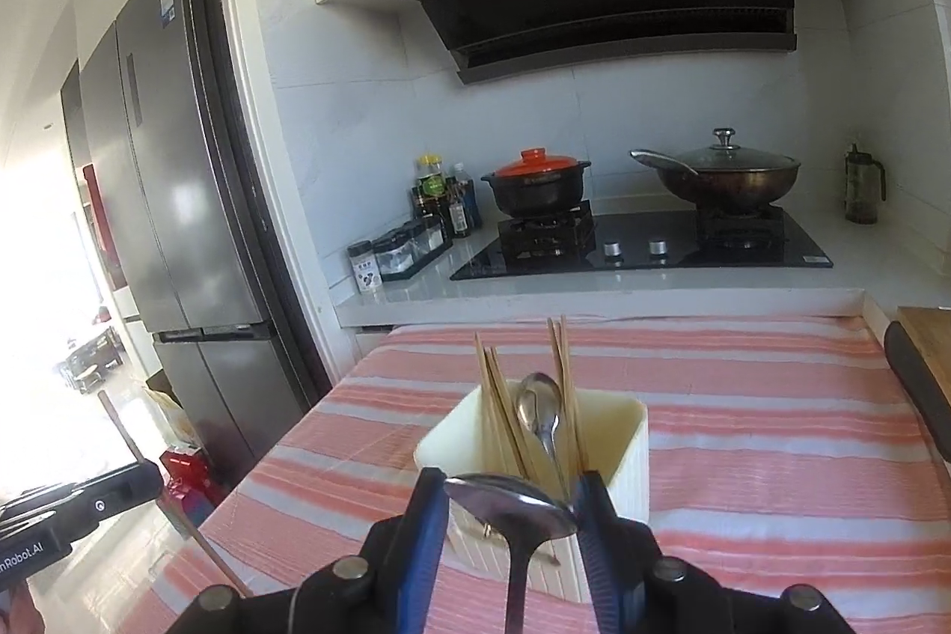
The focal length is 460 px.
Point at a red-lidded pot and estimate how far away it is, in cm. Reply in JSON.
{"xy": [539, 186], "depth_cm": 91.9}
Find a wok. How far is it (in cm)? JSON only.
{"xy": [726, 174], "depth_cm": 71.6}
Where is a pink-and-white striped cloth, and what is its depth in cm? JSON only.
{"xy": [779, 477], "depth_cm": 38.3}
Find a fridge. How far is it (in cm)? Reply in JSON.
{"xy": [165, 163], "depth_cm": 85.3}
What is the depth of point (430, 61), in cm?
113.8
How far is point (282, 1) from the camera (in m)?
0.68
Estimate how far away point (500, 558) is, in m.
0.35
